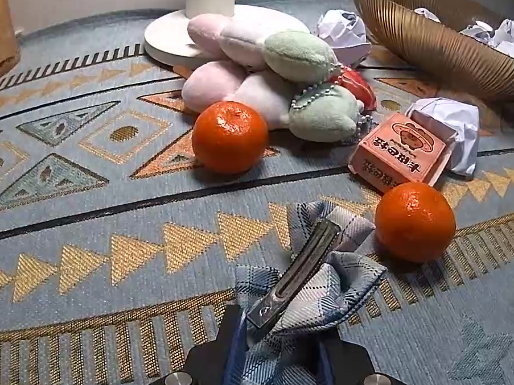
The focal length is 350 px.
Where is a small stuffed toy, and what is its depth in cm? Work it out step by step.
Pixel: (325, 111)
Opposite edges: (291, 104), (358, 122)
Size in pixels = sqrt((358 - 291)^2 + (122 - 104)^2) = 69 px
Real size ≈ 3.9 cm
Distance = focal length * real size / size in pixels = 350 * 3.9 / 69 = 19.8 cm
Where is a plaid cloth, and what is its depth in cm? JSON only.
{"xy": [347, 278], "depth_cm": 10.7}
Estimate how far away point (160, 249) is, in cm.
15.5
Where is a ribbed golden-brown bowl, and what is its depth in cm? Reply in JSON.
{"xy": [464, 65], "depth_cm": 23.1}
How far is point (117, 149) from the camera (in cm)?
19.5
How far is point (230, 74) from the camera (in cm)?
20.4
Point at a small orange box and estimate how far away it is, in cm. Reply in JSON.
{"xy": [401, 149], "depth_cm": 18.5}
